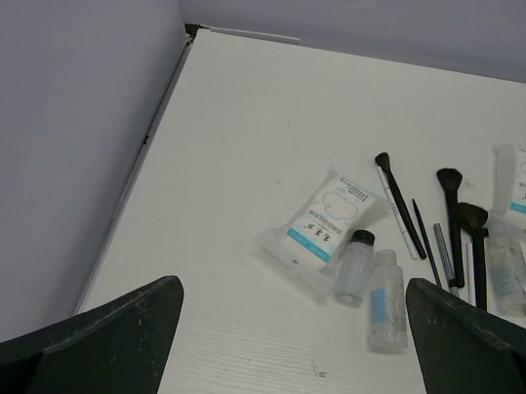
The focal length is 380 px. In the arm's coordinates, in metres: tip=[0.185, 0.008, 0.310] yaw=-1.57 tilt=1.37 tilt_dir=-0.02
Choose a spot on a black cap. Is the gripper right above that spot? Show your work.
Black cap: pixel (363, 236)
Spot straight below the gripper: (279, 386)
Offset right in the picture ≈ 0.097 m
Offset up in the picture ≈ 0.174 m
Picture right, in the arm's axes = (cos(yaw), sin(yaw)) = (cos(-1.57), sin(-1.57)) = (0.001, -1.000)
Picture up, in the arm's axes = (-sin(yaw), cos(yaw)) = (1.000, 0.001)
Move = offset right · picture right + offset up · picture up = 0.097 · (0.001, -1.000) + 0.174 · (1.000, 0.001) = (0.174, -0.097) m
New position = tip + move = (0.185, 0.008) + (0.174, -0.097) = (0.359, -0.089) m
Length of the move = √(0.174² + (-0.097)²) = 0.199 m
Lined up (within 0.02 m)? 0.199 ≥ 0.02, so no
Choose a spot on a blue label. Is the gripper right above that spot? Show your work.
Blue label: pixel (378, 296)
Spot straight below the gripper: (279, 386)
Offset right in the picture ≈ 0.109 m
Offset up in the picture ≈ 0.095 m
Picture right, in the arm's axes = (cos(yaw), sin(yaw)) = (cos(-1.57), sin(-1.57)) = (0.001, -1.000)
Picture up, in the arm's axes = (-sin(yaw), cos(yaw)) = (1.000, 0.001)
Move = offset right · picture right + offset up · picture up = 0.109 · (0.001, -1.000) + 0.095 · (1.000, 0.001) = (0.095, -0.109) m
New position = tip + move = (0.185, 0.008) + (0.095, -0.109) = (0.280, -0.101) m
Length of the move = √(0.095² + (-0.109)²) = 0.145 m
Lined up (within 0.02 m)? 0.145 ≥ 0.02, so no
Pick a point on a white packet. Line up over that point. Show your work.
White packet: pixel (308, 244)
Spot straight below the gripper: (279, 386)
Offset right in the picture ≈ 0.029 m
Offset up in the picture ≈ 0.159 m
Picture right, in the arm's axes = (cos(yaw), sin(yaw)) = (cos(-1.57), sin(-1.57)) = (0.001, -1.000)
Picture up, in the arm's axes = (-sin(yaw), cos(yaw)) = (1.000, 0.001)
Move = offset right · picture right + offset up · picture up = 0.029 · (0.001, -1.000) + 0.159 · (1.000, 0.001) = (0.159, -0.029) m
New position = tip + move = (0.185, 0.008) + (0.159, -0.029) = (0.344, -0.021) m
Length of the move = √(0.159² + (-0.029)²) = 0.162 m
Already lined up (within 0.02 m)? 0.162 ≥ 0.02, so no
